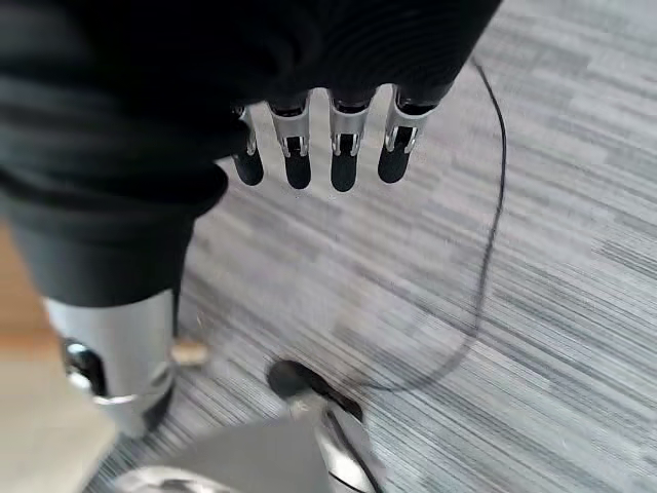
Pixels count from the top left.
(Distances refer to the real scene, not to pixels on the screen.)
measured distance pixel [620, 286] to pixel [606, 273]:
2.5 cm
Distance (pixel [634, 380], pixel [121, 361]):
63.3 cm
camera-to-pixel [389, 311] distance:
53.6 cm
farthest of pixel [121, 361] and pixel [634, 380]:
Pixel [634, 380]
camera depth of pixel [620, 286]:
47.4 cm
